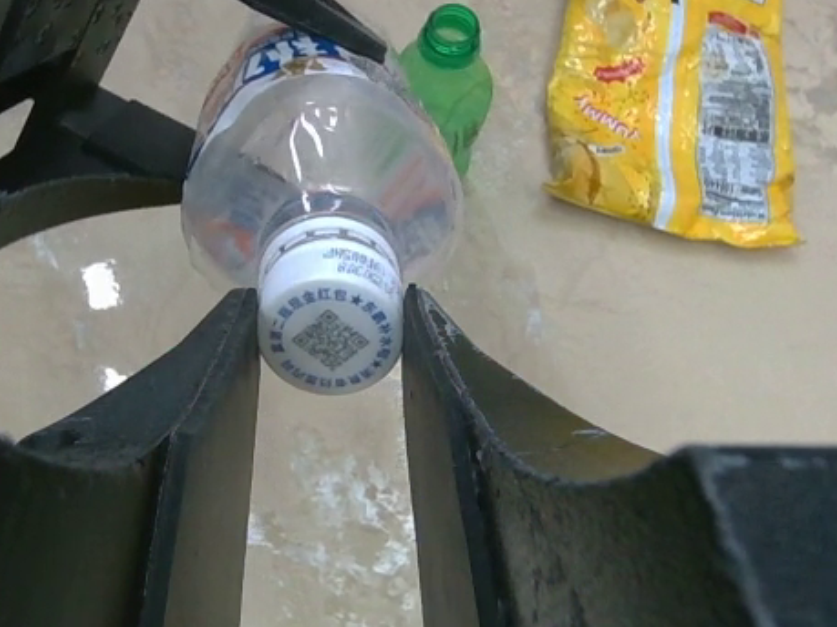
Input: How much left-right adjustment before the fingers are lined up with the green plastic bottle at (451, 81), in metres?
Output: 0.060 metres to the right
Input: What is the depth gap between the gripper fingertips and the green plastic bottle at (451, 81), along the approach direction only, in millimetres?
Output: approximately 212 millimetres
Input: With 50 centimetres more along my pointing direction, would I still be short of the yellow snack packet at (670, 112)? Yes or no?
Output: no
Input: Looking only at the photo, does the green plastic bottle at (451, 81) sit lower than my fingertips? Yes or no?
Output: no
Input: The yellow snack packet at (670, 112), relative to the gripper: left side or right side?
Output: right
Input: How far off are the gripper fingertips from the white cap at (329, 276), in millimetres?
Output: approximately 13 millimetres
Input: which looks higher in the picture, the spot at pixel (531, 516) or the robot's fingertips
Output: the robot's fingertips
